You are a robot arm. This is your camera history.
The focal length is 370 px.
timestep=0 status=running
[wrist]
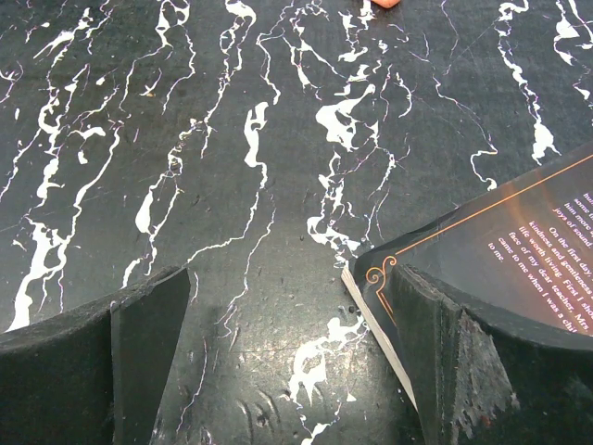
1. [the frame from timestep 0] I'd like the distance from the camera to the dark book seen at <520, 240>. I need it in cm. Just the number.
17.6
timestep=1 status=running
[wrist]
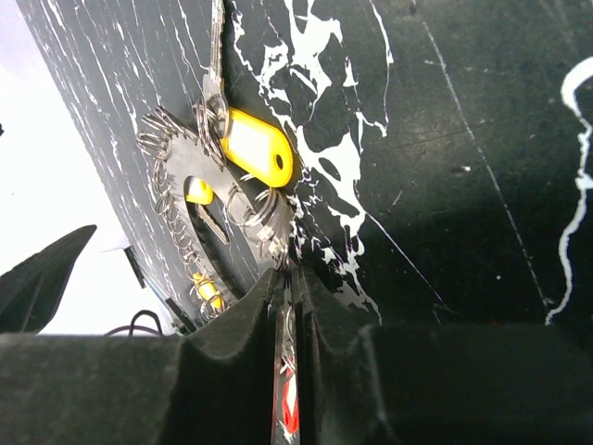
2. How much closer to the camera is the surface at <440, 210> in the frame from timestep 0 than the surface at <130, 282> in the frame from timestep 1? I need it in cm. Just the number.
54.7
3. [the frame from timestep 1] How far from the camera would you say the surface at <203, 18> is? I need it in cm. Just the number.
13.2
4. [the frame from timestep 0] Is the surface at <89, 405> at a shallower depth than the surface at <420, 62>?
yes
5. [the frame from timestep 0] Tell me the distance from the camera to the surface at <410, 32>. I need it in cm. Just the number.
26.8
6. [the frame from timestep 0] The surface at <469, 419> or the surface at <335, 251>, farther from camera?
surface at <335, 251>
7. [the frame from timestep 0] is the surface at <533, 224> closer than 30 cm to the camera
yes
